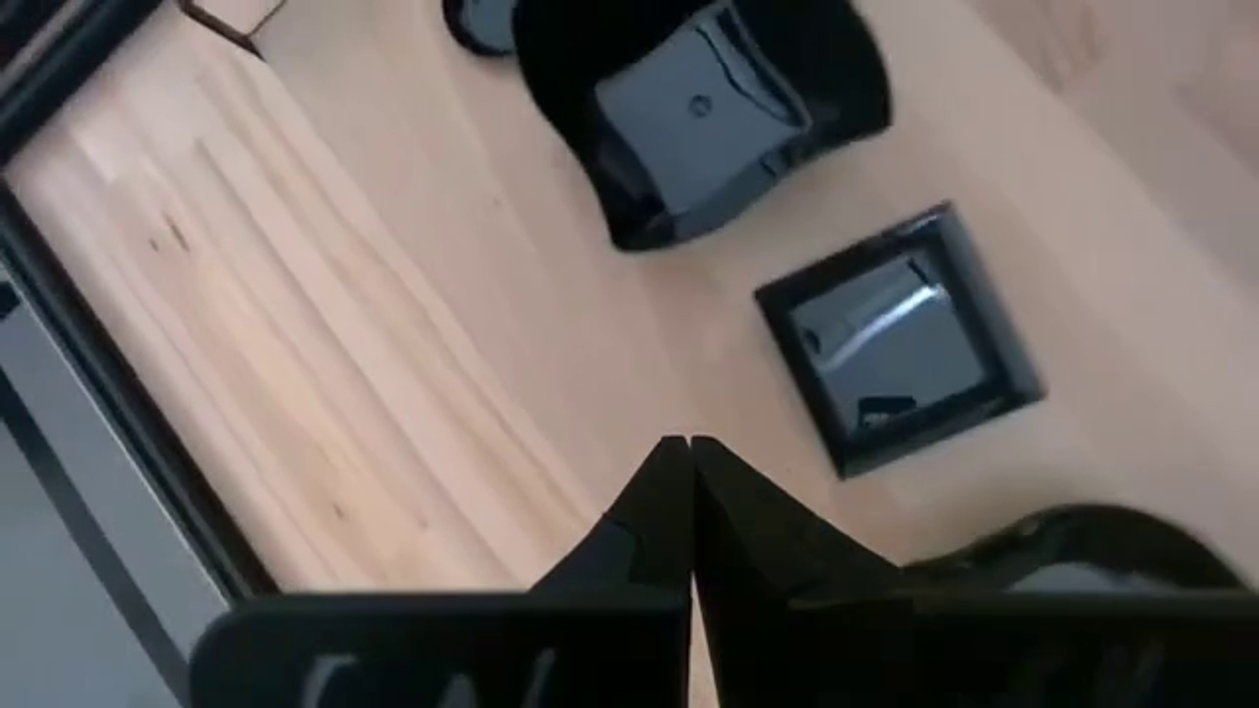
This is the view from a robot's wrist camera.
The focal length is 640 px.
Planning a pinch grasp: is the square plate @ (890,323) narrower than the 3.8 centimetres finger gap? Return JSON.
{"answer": false}

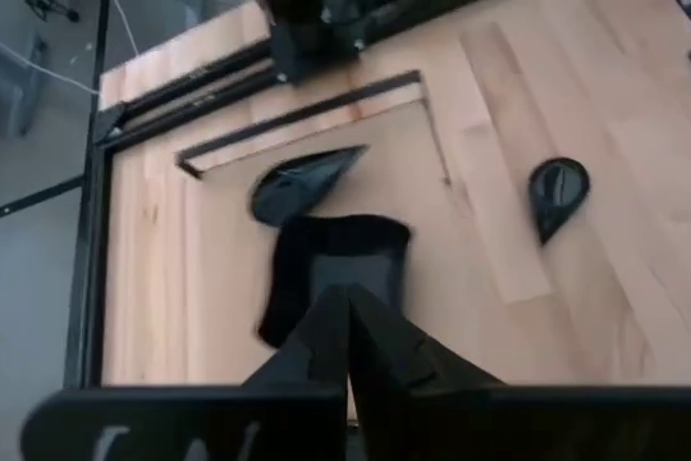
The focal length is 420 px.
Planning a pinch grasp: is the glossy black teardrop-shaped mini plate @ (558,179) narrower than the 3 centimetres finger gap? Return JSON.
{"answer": false}

